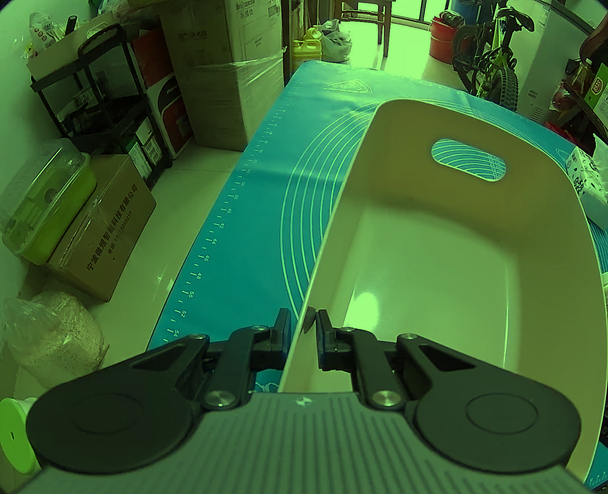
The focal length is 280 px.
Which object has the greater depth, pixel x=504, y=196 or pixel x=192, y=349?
pixel x=504, y=196
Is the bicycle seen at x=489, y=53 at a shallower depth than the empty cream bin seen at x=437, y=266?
No.
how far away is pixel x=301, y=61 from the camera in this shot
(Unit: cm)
115
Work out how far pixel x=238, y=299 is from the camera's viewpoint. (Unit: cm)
24
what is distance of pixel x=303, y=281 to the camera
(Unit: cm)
25
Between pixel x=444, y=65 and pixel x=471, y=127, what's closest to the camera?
pixel x=471, y=127
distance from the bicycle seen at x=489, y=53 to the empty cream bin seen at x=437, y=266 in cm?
96
